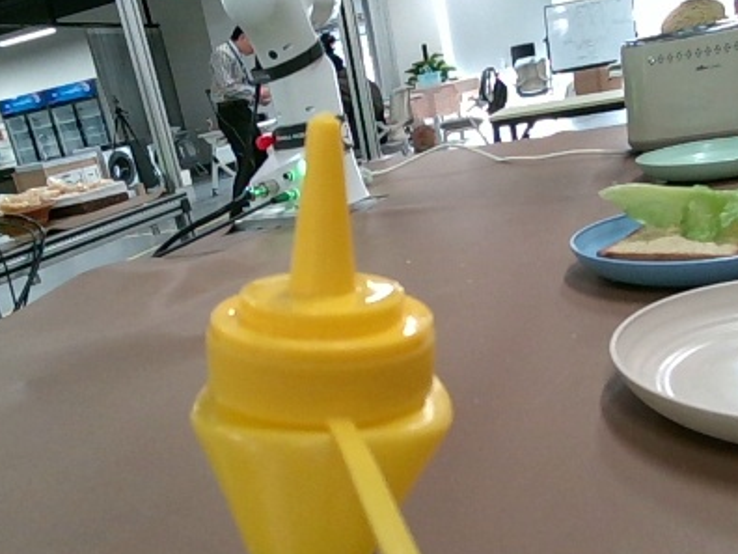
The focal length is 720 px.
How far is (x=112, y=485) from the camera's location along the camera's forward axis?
1.336 ft

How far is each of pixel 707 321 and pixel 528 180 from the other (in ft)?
2.464

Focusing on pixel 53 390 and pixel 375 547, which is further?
pixel 53 390

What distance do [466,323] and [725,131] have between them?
0.777m

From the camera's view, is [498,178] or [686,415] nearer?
[686,415]

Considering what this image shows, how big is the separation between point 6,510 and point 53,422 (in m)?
0.121

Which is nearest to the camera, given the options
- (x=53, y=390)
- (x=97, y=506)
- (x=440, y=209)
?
(x=97, y=506)

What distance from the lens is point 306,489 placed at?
10.8 cm

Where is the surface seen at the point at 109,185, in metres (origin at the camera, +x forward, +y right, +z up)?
(2.167, -0.773, 0.270)

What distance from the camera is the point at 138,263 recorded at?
1059 millimetres

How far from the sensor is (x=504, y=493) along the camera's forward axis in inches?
12.93

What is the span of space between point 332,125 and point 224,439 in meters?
0.053

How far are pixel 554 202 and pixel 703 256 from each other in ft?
1.348

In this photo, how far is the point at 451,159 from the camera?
5.240 feet

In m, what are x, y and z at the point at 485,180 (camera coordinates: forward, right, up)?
(1.225, 0.197, 0.163)

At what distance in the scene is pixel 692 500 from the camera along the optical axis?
0.296 metres

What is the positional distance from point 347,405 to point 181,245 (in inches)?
38.62

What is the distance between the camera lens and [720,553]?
26.2 centimetres

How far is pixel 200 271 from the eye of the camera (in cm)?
92.6

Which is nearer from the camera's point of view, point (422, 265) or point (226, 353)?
point (226, 353)

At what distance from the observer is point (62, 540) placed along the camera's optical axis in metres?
0.361

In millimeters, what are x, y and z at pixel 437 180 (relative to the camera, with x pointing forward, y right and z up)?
(1326, 125, 176)

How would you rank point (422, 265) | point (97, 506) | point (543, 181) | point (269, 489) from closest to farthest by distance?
point (269, 489) < point (97, 506) < point (422, 265) < point (543, 181)
